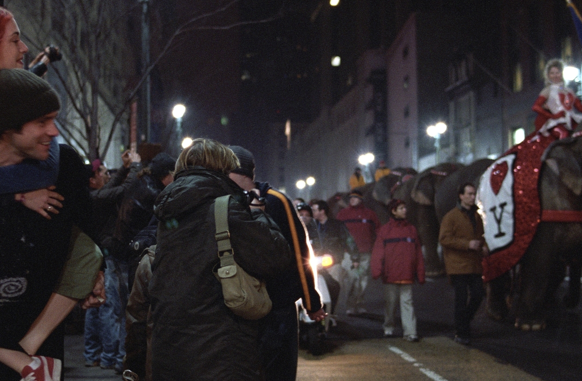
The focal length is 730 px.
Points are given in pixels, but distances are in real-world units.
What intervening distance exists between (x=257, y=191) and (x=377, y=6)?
78.8m

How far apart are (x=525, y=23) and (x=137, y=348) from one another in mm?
31503

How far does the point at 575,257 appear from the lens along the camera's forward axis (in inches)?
397

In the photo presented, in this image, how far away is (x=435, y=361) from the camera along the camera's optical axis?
8200 millimetres

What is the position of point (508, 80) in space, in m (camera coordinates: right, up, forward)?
(10.05, 5.11, 34.05)

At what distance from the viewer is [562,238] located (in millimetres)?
9947

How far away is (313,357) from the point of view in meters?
8.59

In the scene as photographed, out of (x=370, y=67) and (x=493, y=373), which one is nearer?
(x=493, y=373)

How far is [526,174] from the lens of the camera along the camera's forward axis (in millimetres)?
10149

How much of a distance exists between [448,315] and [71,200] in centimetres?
1041

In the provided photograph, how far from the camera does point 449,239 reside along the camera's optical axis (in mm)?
9609

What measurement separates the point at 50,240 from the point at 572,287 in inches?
421

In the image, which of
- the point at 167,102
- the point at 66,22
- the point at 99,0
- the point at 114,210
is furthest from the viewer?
the point at 167,102

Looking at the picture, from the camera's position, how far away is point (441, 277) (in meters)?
18.8

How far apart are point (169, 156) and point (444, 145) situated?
38.1 metres

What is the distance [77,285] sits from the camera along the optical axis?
8.10 ft

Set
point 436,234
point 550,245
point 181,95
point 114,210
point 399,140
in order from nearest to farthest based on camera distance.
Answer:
point 114,210
point 550,245
point 436,234
point 181,95
point 399,140

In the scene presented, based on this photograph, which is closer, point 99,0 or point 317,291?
point 317,291

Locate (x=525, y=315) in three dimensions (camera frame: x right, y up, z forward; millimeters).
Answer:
(3249, -1736, 10227)

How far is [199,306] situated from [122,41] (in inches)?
1485

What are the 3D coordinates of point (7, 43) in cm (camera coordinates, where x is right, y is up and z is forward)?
(-96, 50, 244)

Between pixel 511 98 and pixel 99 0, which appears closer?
pixel 99 0

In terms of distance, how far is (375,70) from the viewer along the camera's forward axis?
61.0m
